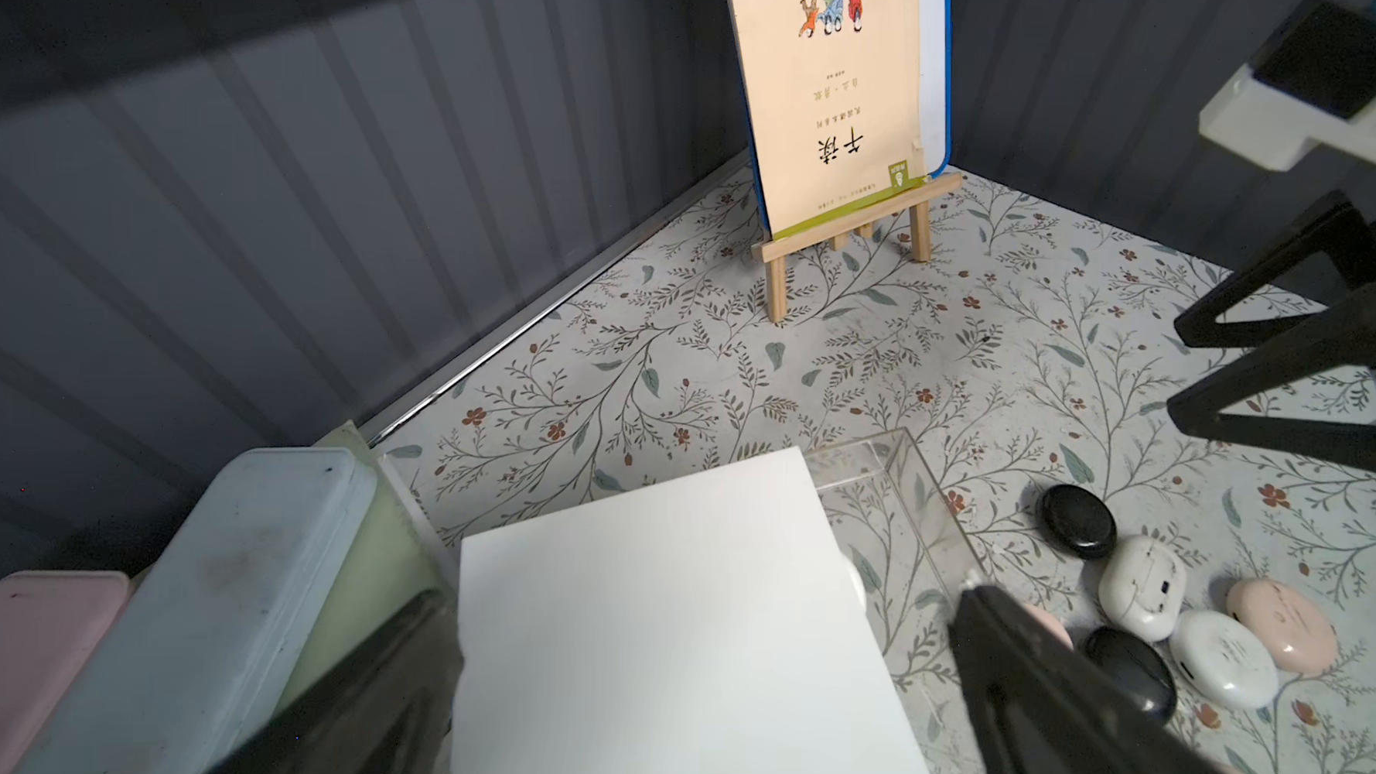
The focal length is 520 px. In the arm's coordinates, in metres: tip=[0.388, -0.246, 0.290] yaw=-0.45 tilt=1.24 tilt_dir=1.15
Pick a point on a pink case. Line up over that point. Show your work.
Pink case: pixel (1271, 607)
Going straight down, the gripper lands at: (730, 734)
Error right in the picture ≈ 0.333 m
Error up in the picture ≈ 0.074 m
Picture right, in the arm's axes = (cos(yaw), sin(yaw)) = (cos(-0.45), sin(-0.45)) = (0.900, -0.435)
Picture up, in the arm's axes = (-sin(yaw), cos(yaw)) = (0.435, 0.900)
Move = error right * picture right + error up * picture up = 0.333 * (0.900, -0.435) + 0.074 * (0.435, 0.900) = (0.332, -0.078) m
Target = tip + move = (0.388, -0.246) + (0.332, -0.078) = (0.720, -0.324) m
Length of the move = sqrt(0.332^2 + (-0.078)^2) = 0.341 m
Lined up before the move (within 0.02 m)? 0.341 >= 0.02, so no
